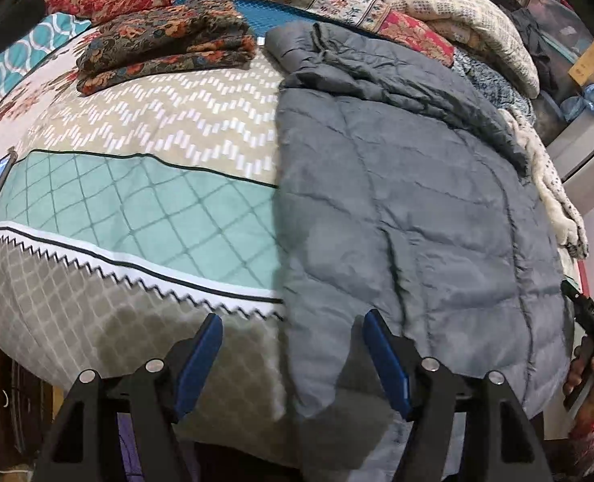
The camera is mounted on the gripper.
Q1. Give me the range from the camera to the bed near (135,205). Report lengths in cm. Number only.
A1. 13.1

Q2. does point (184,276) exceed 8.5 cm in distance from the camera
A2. yes

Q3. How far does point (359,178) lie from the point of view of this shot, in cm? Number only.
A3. 17.0

